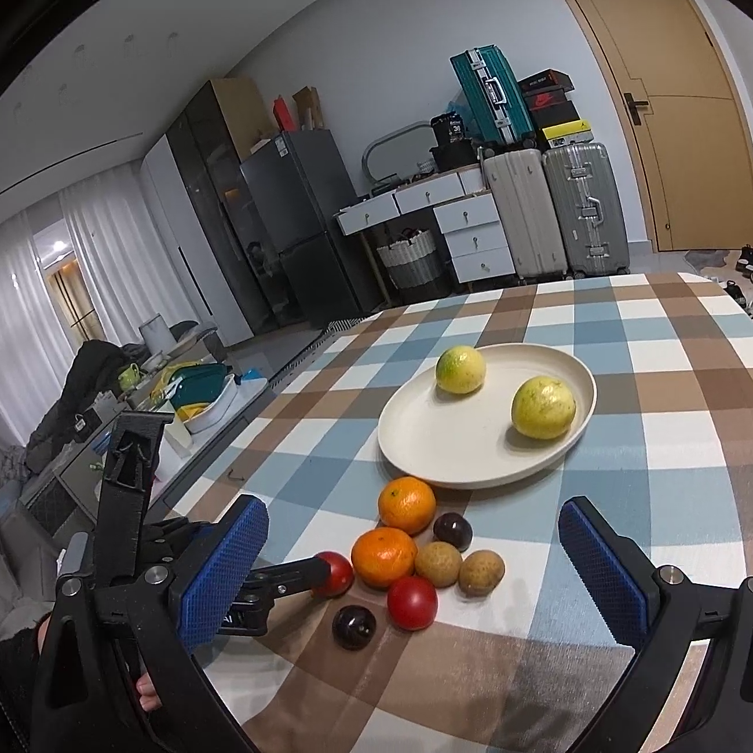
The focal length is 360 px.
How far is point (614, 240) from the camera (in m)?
1.452
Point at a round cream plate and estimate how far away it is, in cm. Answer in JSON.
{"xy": [440, 438], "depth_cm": 32.0}
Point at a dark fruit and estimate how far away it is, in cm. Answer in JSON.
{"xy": [449, 529], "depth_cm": 21.2}
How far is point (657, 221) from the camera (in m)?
1.646
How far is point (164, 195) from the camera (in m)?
2.383
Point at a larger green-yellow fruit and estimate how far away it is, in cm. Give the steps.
Position in the image: (543, 411)
Endpoints: (533, 438), (553, 378)
Size in pixels = sqrt((553 - 533)^2 + (438 - 378)^2) = 63 px
Real size ≈ 4.7 cm
Depth = focal length * real size / size in pixels = 360 * 4.7 / 63 = 26.9 cm
